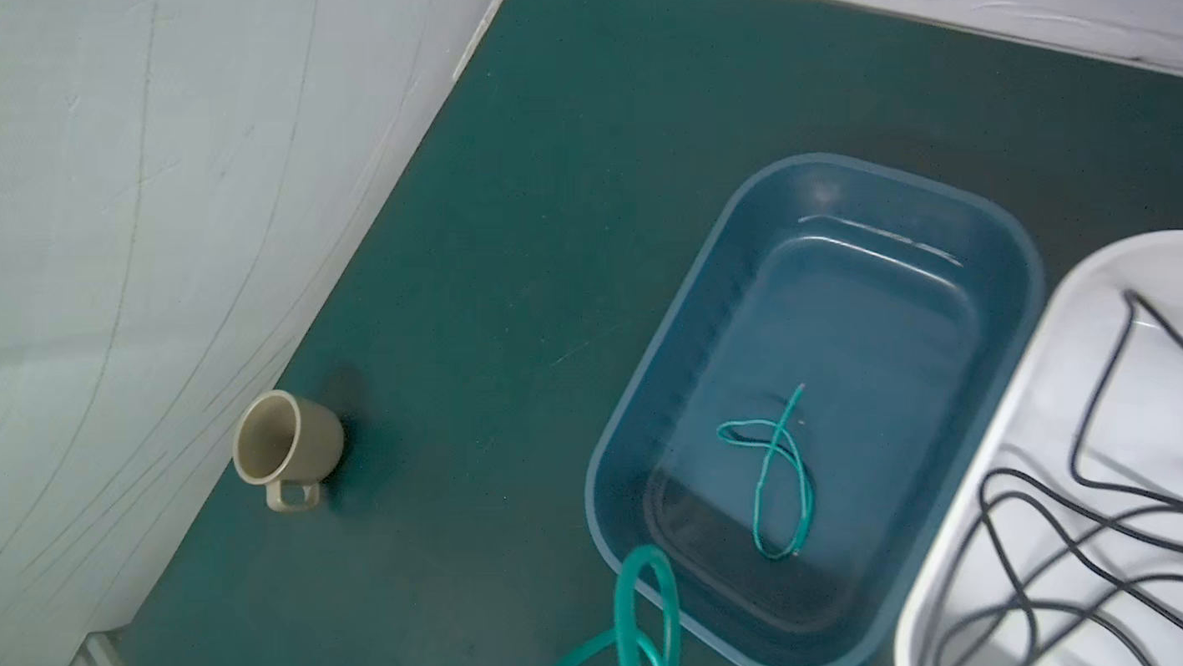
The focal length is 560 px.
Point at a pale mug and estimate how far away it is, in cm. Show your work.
Pixel: (295, 466)
Edge pixels: (235, 428), (329, 473)
Size in the image = √((329 − 235)² + (473 − 428)²) = 104 px
Physical size ≈ 7.8 cm
Depth = focal length × physical size / size in the image = 560 × 7.8 / 104 = 42.0 cm
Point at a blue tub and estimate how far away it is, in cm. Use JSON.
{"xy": [862, 286], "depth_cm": 34.8}
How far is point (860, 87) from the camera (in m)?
0.390
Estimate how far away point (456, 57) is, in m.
0.564
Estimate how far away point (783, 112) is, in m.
0.405
